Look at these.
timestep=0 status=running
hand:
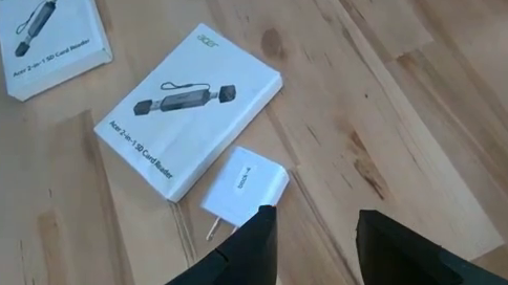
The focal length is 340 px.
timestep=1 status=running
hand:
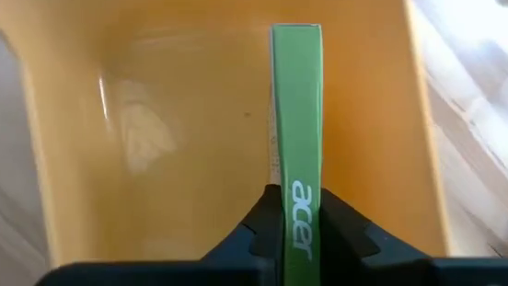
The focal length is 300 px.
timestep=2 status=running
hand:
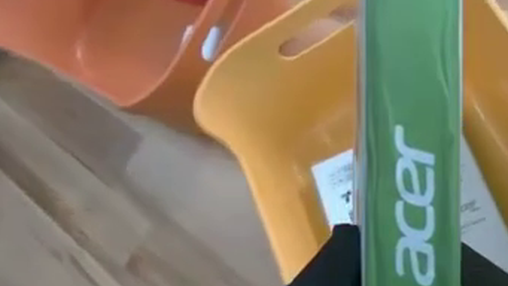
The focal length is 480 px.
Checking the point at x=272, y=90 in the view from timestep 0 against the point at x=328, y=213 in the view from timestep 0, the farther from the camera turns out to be the point at x=272, y=90 in the view from timestep 0.
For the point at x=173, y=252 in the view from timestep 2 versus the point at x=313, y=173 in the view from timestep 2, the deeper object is the point at x=173, y=252 in the view from timestep 2.
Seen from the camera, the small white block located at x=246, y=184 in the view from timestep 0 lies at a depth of 20.7 centimeters.
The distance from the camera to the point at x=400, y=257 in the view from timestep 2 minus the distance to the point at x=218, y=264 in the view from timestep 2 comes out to -24.1 centimeters.
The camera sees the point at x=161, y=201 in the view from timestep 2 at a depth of 34.4 centimeters.
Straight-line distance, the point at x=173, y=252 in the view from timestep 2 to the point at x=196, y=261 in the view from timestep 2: 1.9 centimeters.
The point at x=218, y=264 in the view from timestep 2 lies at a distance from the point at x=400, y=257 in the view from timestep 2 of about 25.1 centimeters.
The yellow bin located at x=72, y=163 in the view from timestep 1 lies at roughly 13.0 centimeters from the camera.
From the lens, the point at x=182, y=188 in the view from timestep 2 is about 33.9 centimeters away.
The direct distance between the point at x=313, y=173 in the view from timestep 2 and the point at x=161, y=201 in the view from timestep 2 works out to 11.9 centimeters.
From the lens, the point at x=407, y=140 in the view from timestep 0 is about 22.1 centimeters away.
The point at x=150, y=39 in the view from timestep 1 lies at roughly 16.9 centimeters from the camera.
